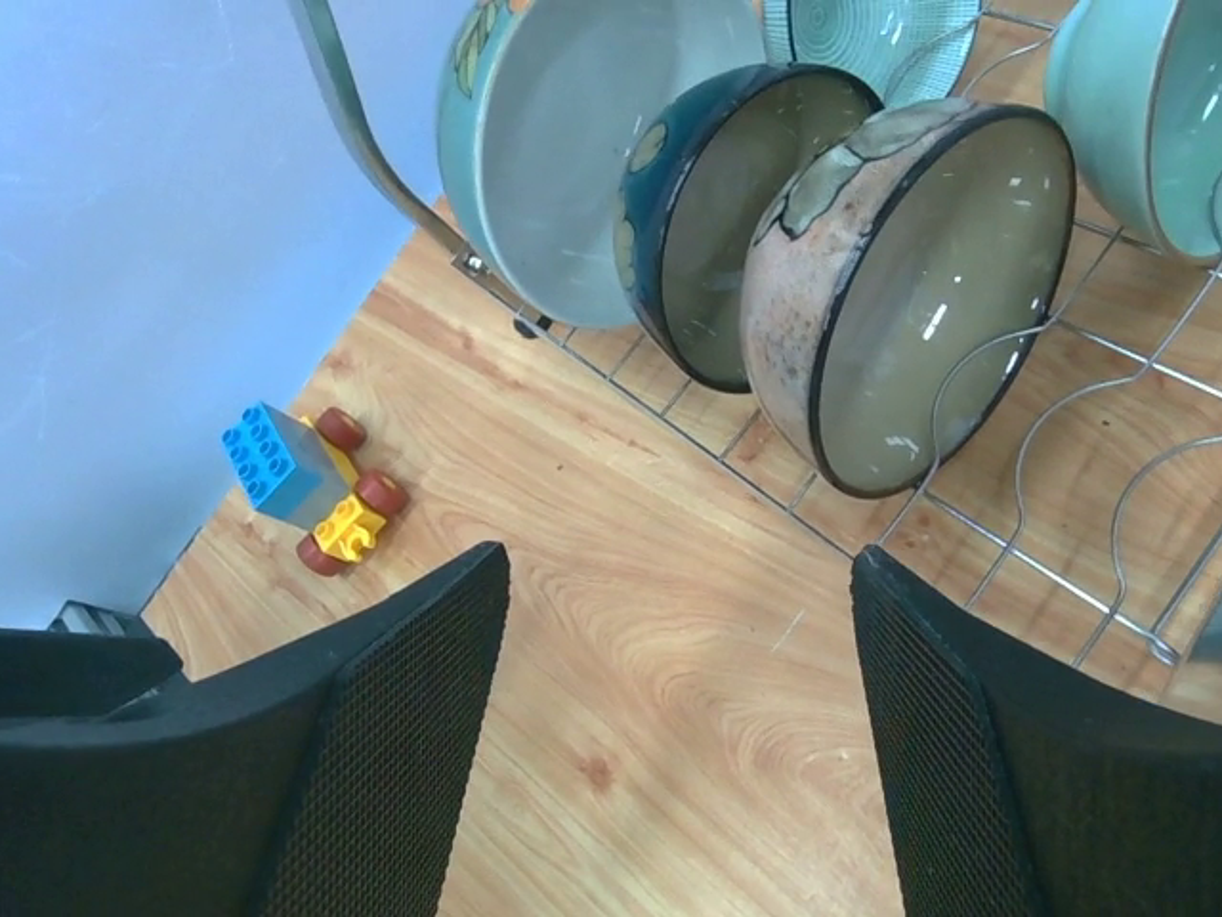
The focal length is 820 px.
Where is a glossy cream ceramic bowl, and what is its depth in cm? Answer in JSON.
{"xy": [905, 258], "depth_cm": 28.8}
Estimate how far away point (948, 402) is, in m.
0.30
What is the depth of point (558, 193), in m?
0.32
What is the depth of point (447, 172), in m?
0.30
